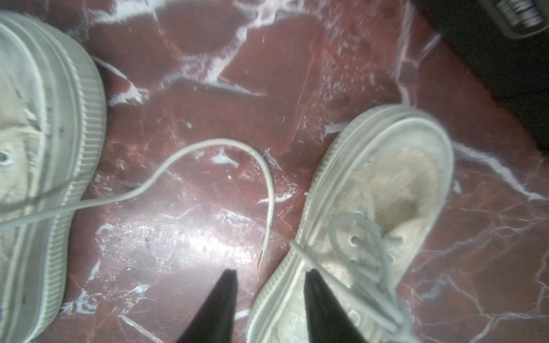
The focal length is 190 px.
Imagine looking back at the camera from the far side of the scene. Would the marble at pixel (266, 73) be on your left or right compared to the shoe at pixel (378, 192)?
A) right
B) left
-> A
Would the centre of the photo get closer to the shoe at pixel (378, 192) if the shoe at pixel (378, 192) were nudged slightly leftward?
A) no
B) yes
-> B
